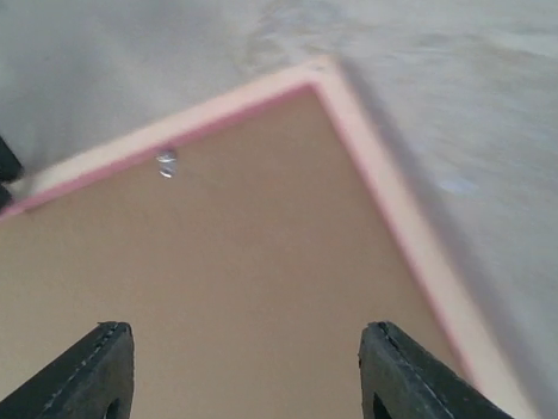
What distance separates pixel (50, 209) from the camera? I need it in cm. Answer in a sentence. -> The distance from the camera to pixel (50, 209) comes out to 29 cm.
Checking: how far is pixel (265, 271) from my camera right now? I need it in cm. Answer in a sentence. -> The distance from the camera to pixel (265, 271) is 25 cm.
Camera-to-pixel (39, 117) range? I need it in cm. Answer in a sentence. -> The z-distance from the camera to pixel (39, 117) is 31 cm.
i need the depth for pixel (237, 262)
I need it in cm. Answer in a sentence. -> Pixel (237, 262) sits 26 cm from the camera.
